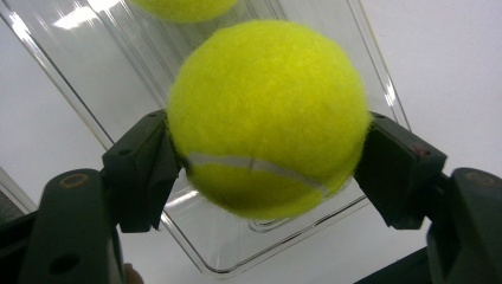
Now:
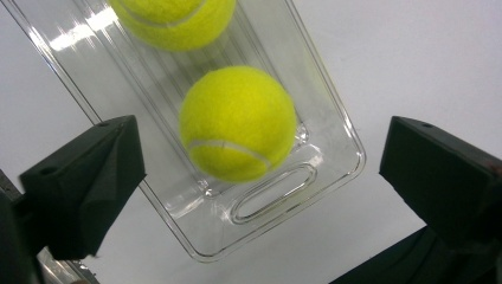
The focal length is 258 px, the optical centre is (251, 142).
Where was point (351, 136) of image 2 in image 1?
hidden
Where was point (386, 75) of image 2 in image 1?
[433, 55]
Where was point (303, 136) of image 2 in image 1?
hidden
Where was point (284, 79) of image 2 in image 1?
hidden
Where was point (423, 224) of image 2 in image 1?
hidden
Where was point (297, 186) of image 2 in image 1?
hidden
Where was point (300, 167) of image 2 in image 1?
hidden
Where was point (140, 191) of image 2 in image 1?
hidden
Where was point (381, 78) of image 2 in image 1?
[427, 59]
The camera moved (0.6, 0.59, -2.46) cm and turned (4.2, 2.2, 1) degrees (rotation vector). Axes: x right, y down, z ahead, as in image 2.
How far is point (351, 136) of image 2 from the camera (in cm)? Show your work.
Match in image 1: hidden, so can't triangulate
Depth ≈ 20.5 cm
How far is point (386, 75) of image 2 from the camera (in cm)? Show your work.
Match in image 1: (433, 55)
Lens distortion: small
With the camera's turn undone = (433, 55) rotated by (-4.2, -2.2, -1) degrees = (414, 75)
Shift in x = 414 − 386 = 28 px
Pixels from centre = 414 − 251 = 163 px
Depth = (focal length × move right − pixels from centre × move ahead) / shift = (258 × 0.6 − 163 × (-2.46)) / 28 = (154.8 − (-400.98)) / 28 = 555.78 / 28 = 19.8 cm
